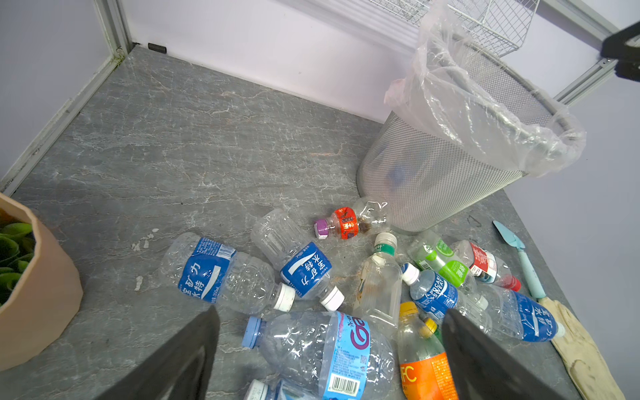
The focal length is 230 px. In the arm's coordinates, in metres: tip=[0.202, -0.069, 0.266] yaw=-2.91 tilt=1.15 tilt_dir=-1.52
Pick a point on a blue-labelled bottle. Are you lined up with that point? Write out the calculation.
Blue-labelled bottle: pixel (294, 254)
Going straight down, the gripper lands at: (246, 362)
Gap right in the picture ≈ 0.039 m
Gap up in the picture ≈ 0.119 m
Picture right, in the arm's axes = (cos(yaw), sin(yaw)) = (cos(-2.91), sin(-2.91)) = (-0.973, -0.230)
Picture up, in the arm's axes = (-sin(yaw), cos(yaw)) = (0.230, -0.973)
Move = gap right × picture right + gap up × picture up = 0.039 × (-0.973, -0.230) + 0.119 × (0.230, -0.973) = (-0.011, -0.125) m
New position = tip + move = (0.202, -0.069) + (-0.011, -0.125) = (0.191, -0.194) m
Distance to move = √((-0.011)² + (-0.125)²) = 0.125 m
Lined up (within 0.02 m)? 0.125 ≥ 0.02, so no
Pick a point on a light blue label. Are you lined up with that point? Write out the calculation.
Light blue label: pixel (207, 263)
Going straight down, the gripper lands at: (246, 362)
Gap right in the picture ≈ -0.069 m
Gap up in the picture ≈ 0.089 m
Picture right, in the arm's axes = (cos(yaw), sin(yaw)) = (cos(-2.91), sin(-2.91)) = (-0.973, -0.230)
Picture up, in the arm's axes = (-sin(yaw), cos(yaw)) = (0.230, -0.973)
Move = gap right × picture right + gap up × picture up = -0.069 × (-0.973, -0.230) + 0.089 × (0.230, -0.973) = (0.088, -0.071) m
New position = tip + move = (0.202, -0.069) + (0.088, -0.071) = (0.290, -0.140) m
Distance to move = √(0.088² + (-0.071)²) = 0.113 m
Lined up (within 0.02 m)? 0.113 ≥ 0.02, so no
